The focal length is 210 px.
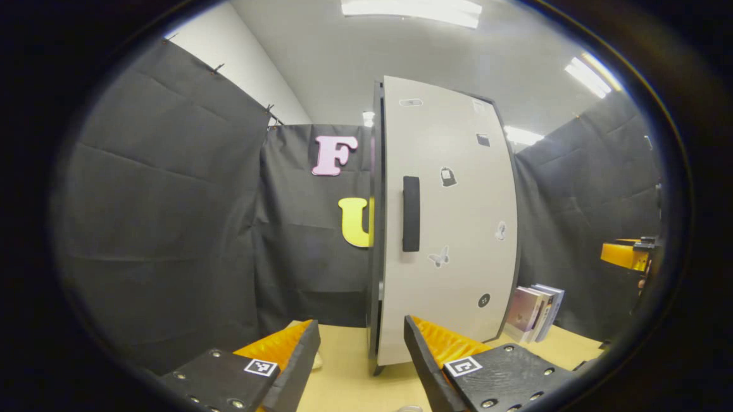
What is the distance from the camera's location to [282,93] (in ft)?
6.730

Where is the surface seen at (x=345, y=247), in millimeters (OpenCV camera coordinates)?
(-113, 263, 1095)

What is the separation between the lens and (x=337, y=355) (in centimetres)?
52.3

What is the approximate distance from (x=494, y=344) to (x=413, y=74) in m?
2.806

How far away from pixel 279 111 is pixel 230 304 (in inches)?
90.05

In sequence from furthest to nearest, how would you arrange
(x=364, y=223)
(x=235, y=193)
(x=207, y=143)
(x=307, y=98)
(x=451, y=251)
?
(x=307, y=98) → (x=364, y=223) → (x=235, y=193) → (x=207, y=143) → (x=451, y=251)

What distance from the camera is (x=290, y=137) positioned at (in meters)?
1.304

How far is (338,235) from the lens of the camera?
3.642ft

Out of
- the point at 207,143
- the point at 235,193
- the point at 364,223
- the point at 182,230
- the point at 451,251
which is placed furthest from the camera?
the point at 364,223

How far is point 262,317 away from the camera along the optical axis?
0.933 m

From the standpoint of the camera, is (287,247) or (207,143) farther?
(287,247)

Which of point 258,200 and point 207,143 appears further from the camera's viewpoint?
point 258,200

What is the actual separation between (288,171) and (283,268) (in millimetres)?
681

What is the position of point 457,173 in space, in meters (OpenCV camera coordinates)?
(0.213, -0.087, 0.436)

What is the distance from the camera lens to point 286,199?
114.7cm

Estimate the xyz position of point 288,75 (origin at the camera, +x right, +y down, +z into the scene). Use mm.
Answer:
(-992, -1997, 2025)

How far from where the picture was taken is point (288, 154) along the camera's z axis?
1.255 metres

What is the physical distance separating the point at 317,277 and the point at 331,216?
0.408 metres

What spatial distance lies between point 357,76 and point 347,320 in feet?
9.471

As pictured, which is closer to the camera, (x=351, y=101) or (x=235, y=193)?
(x=235, y=193)

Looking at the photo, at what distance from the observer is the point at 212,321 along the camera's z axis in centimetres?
59.0

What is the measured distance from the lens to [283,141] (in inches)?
49.91

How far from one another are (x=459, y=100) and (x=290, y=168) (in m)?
1.072
